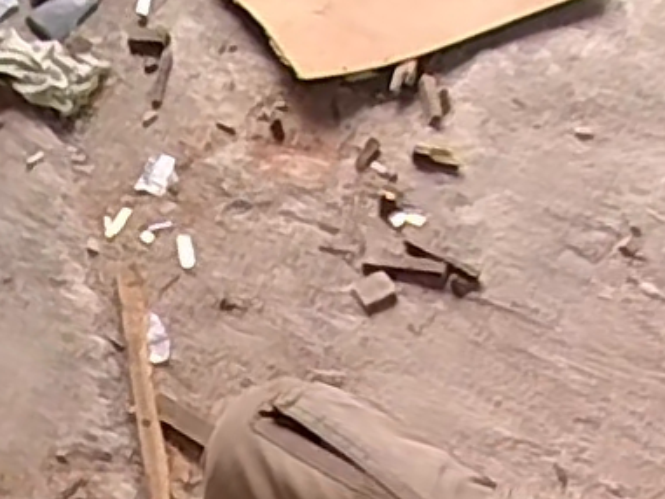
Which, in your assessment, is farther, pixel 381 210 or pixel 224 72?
pixel 224 72

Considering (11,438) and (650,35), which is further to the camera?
(650,35)

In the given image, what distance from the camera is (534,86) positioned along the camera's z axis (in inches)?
59.09

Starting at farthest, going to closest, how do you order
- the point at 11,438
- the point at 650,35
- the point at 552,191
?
the point at 650,35
the point at 552,191
the point at 11,438

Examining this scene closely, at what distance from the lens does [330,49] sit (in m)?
1.557

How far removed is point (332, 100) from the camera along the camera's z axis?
4.993 feet

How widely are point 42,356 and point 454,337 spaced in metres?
0.508

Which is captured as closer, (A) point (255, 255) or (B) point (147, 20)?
(A) point (255, 255)

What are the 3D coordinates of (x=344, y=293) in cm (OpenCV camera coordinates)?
(1.4, 5.7, 130.6)

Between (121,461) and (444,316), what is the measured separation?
434mm

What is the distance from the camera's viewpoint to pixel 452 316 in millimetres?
1277

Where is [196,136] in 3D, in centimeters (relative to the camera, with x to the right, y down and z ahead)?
(-20.2, -16.6, 148.0)

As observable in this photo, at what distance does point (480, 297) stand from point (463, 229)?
106mm

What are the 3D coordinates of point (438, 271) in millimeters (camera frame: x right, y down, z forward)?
(135, 28, 1309)

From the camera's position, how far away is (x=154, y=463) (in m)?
1.158

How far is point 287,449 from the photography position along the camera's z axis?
62.9cm

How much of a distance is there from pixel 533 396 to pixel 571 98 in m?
0.488

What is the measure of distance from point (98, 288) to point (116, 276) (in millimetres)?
30

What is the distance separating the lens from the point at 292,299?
4.275 feet

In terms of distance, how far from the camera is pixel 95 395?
1.198 metres

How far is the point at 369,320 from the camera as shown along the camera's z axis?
1.282m

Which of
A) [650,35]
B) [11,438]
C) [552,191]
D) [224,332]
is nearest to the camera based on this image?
[11,438]

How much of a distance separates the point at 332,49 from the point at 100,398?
0.666 metres
